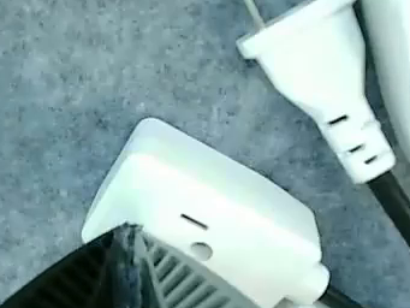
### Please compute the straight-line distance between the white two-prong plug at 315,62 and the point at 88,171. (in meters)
0.057 meters

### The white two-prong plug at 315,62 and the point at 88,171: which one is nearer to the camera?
The white two-prong plug at 315,62

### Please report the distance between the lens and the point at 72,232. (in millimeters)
135 millimeters

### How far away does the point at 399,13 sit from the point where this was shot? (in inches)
3.8 inches

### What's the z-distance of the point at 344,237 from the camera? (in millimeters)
140 millimeters

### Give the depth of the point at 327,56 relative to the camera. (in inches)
4.2 inches

